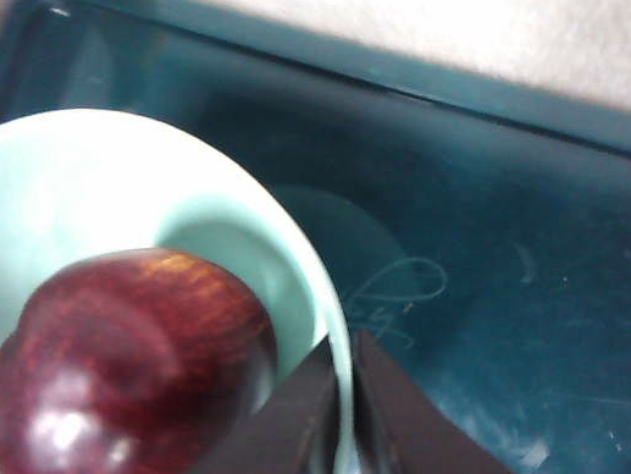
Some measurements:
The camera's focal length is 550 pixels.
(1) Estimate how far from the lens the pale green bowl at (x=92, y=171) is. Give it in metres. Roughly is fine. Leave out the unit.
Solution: 0.13
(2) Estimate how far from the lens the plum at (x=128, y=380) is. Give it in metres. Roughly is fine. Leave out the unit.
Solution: 0.11
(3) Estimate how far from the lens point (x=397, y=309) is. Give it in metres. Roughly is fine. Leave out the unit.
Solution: 0.16
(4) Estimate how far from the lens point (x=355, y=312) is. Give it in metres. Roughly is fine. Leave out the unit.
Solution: 0.17
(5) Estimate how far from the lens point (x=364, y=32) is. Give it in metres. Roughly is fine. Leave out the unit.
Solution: 0.17
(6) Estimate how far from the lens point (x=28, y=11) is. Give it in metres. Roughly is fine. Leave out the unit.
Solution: 0.20
